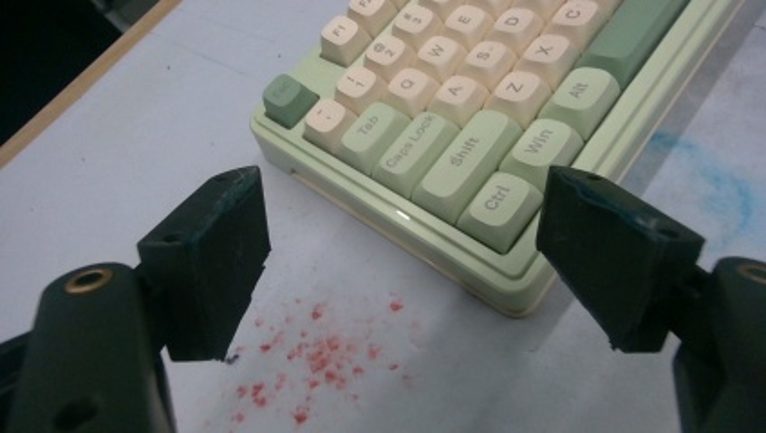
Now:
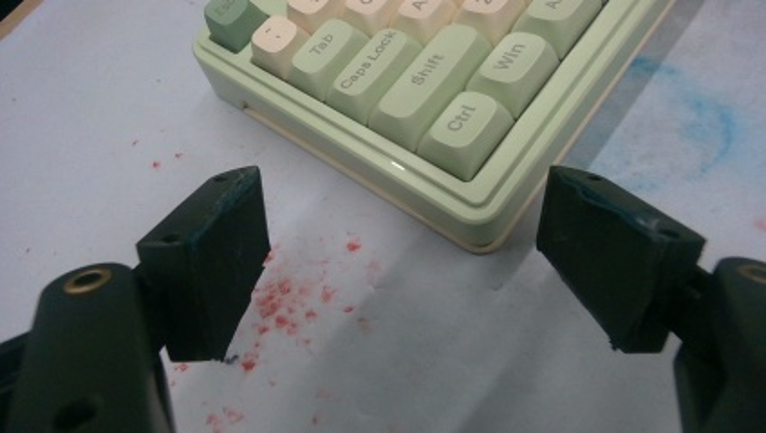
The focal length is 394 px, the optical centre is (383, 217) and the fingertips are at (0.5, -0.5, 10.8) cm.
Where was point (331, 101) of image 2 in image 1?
[376, 176]
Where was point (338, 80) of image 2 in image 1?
[384, 159]
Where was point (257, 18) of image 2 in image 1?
[309, 100]
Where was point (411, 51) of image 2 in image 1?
[449, 133]
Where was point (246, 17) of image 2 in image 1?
[300, 99]
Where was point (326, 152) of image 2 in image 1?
[369, 218]
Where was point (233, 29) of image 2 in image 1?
[288, 110]
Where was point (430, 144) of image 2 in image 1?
[469, 221]
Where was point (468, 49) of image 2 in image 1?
[501, 134]
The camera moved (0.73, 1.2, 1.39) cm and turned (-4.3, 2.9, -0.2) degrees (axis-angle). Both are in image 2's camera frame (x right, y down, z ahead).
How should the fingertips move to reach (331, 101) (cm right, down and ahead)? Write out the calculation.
Same point in image 1: (376, 176)
Lens distortion: small
Corrected for the turn = (376, 176) rotated by (4.3, -2.9, 0.2) degrees = (356, 146)
Parallax in y = 146 - 101 = 45 px
Pixels from centre = 146 - 217 = -71 px
Depth = (focal length * move down - pixels from centre * move ahead) / parallax = (394 * 1.2 - (-71) * 1.39) / 45 = (472.8 - (-98.69)) / 45 = 571.49 / 45 = 12.7 cm
Right of the camera = (x - centre x) * depth / focal length = (331 - 383) * 12.7 / 394 = -1.7 cm
Down from the camera = (y - centre y) * depth / focal length = (101 - 217) * 12.7 / 394 = -3.7 cm
Offset = (right, down, depth) - fingertips = (-1.7, -3.7, 12.7) - (0.5, -0.5, 10.8) = (-2.2, -3.2, 1.9) cm
Would closing now pinch that exact spot? no
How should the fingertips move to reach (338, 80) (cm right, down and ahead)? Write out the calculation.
Same point in image 1: (384, 159)
Lens distortion: small
Corrected for the turn = (384, 159) rotated by (4.3, -2.9, 0.2) degrees = (364, 128)
Parallax in y = 128 - 80 = 48 px
Pixels from centre = 128 - 217 = -89 px
Depth = (focal length * move down - pixels from centre * move ahead) / parallax = (394 * 1.2 - (-89) * 1.39) / 48 = (472.8 - (-123.71)) / 48 = 596.51 / 48 = 12.4 cm
Right of the camera = (x - centre x) * depth / focal length = (338 - 383) * 12.4 / 394 = -1.4 cm
Down from the camera = (y - centre y) * depth / focal length = (80 - 217) * 12.4 / 394 = -4.3 cm
Offset = (right, down, depth) - fingertips = (-1.4, -4.3, 12.4) - (0.5, -0.5, 10.8) = (-1.9, -3.8, 1.6) cm
Would closing now pinch that exact spot? no
